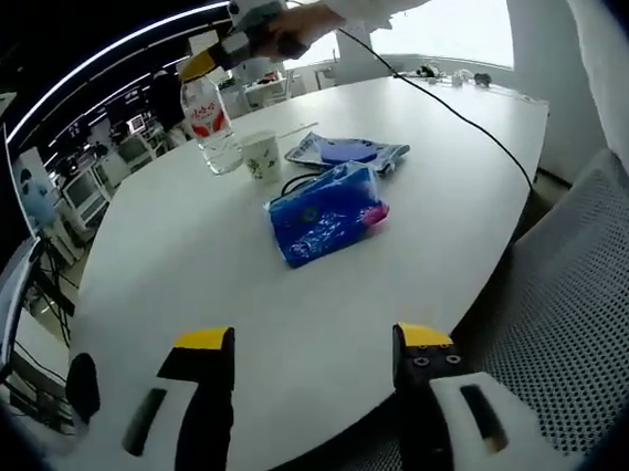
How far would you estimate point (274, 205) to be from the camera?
10.18 inches

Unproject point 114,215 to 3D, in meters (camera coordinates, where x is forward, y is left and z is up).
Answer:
(0.515, 0.612, 0.054)

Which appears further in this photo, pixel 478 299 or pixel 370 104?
pixel 370 104

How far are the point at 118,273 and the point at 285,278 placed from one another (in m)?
0.33

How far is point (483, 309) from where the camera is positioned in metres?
0.16

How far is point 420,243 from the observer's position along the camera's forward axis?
23.3 cm

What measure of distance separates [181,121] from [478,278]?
295.0cm

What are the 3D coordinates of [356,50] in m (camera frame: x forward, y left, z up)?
(2.350, -0.569, 2.457)

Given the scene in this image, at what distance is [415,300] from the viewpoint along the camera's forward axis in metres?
0.19

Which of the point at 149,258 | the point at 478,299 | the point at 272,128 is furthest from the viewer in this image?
the point at 272,128

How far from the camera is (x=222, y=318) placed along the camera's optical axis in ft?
0.70

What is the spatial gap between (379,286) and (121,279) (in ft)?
1.30

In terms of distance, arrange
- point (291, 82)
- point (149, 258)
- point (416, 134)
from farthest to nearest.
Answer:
point (291, 82) > point (416, 134) > point (149, 258)

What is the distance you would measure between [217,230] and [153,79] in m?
2.86

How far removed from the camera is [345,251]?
0.25 metres

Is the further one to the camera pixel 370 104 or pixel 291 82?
pixel 291 82

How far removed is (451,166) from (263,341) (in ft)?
1.22

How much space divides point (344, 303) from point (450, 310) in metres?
0.10

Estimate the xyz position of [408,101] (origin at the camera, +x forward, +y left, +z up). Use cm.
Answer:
(69.5, -34.3, 48.3)

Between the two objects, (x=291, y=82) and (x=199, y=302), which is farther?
(x=291, y=82)

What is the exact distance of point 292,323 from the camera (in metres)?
0.20

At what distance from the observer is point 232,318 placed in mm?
212

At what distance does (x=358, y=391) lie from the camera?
0.466ft
